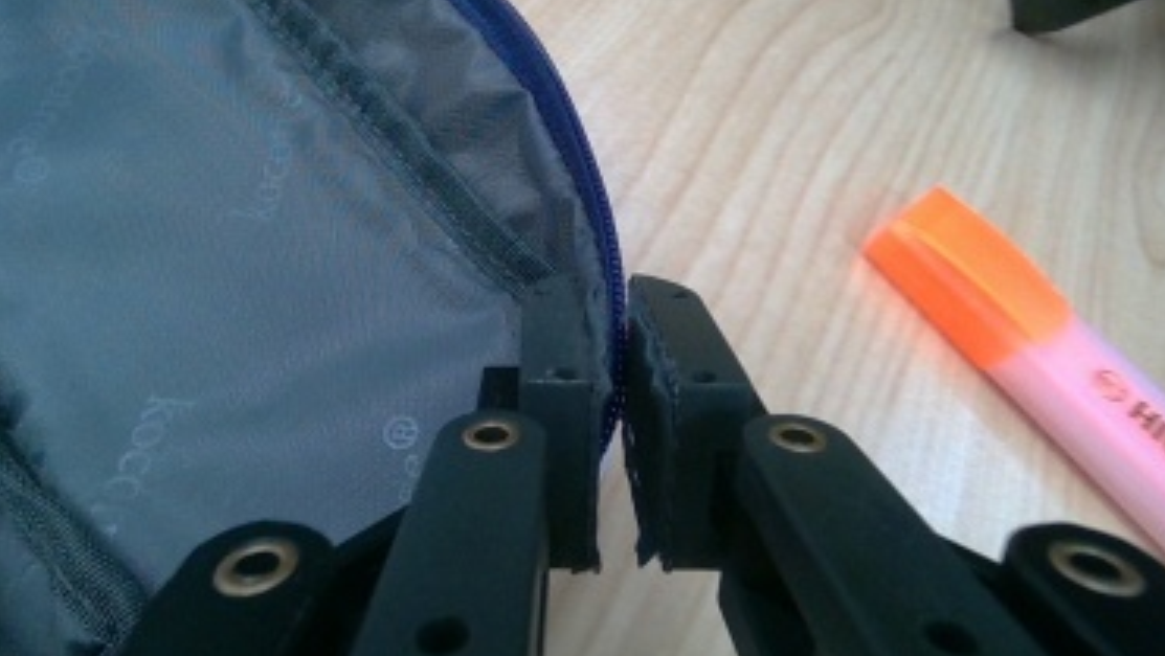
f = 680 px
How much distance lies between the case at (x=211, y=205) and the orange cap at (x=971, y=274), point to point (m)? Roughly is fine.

0.16m or so.

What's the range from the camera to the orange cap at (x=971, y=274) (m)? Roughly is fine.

The orange cap at (x=971, y=274) sits about 0.15m away.

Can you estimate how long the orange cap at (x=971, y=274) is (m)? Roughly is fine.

0.04m, roughly.

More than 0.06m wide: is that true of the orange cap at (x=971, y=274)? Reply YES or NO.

NO

